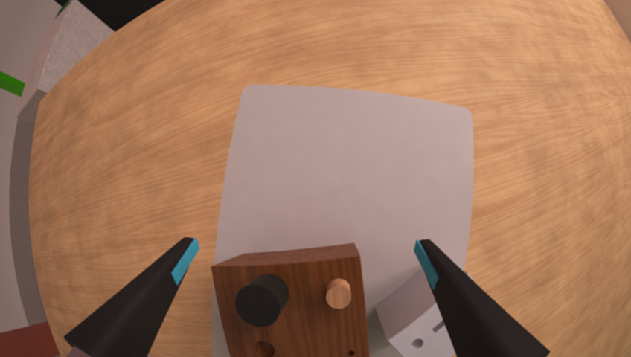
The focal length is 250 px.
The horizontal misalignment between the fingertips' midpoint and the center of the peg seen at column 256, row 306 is 51 millimetres.
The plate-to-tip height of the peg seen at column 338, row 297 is 16 millimetres.
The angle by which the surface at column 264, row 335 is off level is 0°.
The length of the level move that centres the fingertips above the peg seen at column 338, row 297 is 38 millimetres.
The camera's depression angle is 80°.
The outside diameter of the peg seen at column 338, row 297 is 15 millimetres.
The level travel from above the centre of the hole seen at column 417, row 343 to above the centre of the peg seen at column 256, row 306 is 111 millimetres.
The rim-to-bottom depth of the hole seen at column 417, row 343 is 4 millimetres.
